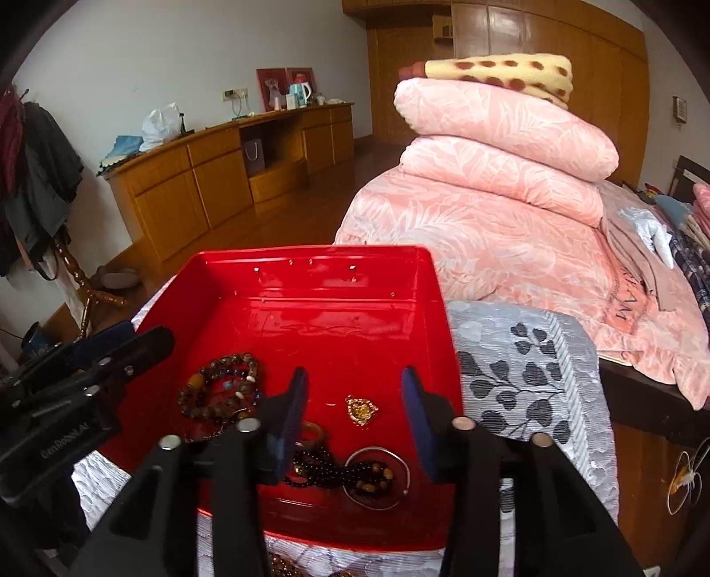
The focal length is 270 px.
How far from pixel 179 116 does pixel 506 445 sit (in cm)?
184.4

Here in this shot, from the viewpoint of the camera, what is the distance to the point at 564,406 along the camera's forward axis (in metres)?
0.17

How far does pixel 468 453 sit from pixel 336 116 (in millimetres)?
2662

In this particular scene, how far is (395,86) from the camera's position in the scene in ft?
9.19

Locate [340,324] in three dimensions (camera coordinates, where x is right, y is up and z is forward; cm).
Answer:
(-1.4, -2.1, 26.4)

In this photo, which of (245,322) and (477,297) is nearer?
(245,322)

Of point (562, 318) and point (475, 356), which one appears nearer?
point (475, 356)

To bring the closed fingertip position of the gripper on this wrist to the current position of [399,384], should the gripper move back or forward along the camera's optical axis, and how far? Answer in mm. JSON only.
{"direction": "forward", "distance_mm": 83}

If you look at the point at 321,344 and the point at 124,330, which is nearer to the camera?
the point at 124,330

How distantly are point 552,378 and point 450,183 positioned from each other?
64.3cm

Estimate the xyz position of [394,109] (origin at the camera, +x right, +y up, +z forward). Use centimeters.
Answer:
(54.1, 265.9, 304.3)

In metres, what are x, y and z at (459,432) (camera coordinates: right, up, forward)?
(0.031, -0.039, 0.071)

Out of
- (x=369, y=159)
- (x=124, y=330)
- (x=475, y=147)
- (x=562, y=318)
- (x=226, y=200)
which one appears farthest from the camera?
(x=369, y=159)

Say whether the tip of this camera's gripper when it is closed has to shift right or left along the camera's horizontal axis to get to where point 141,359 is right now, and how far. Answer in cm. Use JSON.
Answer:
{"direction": "left", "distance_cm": 10.8}

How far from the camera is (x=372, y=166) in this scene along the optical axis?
7.888 ft

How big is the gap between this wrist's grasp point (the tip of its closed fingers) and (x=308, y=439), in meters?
0.08

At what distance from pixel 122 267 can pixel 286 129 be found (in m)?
1.59

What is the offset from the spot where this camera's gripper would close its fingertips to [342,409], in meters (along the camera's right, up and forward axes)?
(-0.010, -0.045, 0.069)

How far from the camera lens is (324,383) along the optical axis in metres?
0.22

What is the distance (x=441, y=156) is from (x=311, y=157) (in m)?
1.70

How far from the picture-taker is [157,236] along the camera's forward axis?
1153 mm

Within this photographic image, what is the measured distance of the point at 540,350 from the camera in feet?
0.72

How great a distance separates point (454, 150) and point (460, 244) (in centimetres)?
29.8

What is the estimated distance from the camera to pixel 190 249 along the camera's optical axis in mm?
1333

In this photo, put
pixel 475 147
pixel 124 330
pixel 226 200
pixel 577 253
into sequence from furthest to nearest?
1. pixel 226 200
2. pixel 475 147
3. pixel 577 253
4. pixel 124 330

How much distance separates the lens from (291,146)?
6.210 feet

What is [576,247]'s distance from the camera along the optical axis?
18.66 inches
